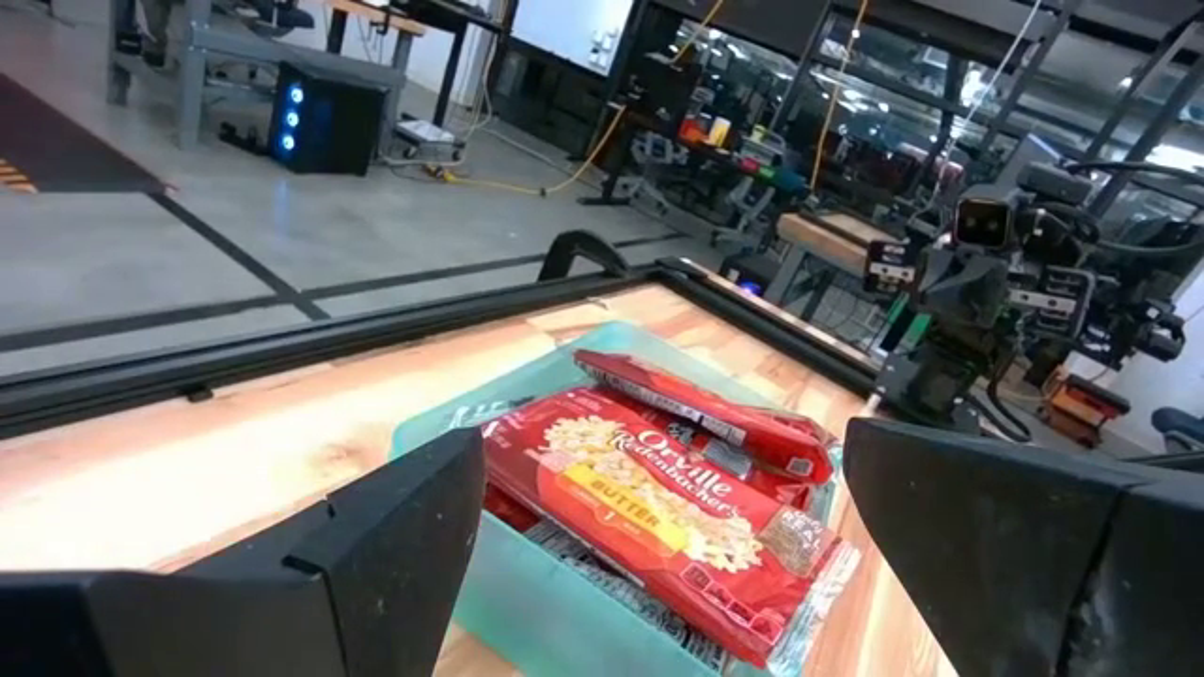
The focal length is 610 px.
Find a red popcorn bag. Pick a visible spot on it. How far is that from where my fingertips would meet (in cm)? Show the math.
Where the fingertips would meet: at (663, 451), depth ≈ 11.0 cm
Red popcorn bag: at (725, 553), depth ≈ 25.2 cm
Forward = object depth - fingertip depth = 25.2 - 11.0 = 14.2 cm
Right of the fingertips ≈ 3.9 cm
Down from the fingertips ≈ 6.8 cm
Total distance = √(forward² + right² + down²) = √(14.2² + 3.9² + 6.8²) = 16.2 cm
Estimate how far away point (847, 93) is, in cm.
334.0
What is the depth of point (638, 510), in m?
0.260
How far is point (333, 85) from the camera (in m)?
2.433
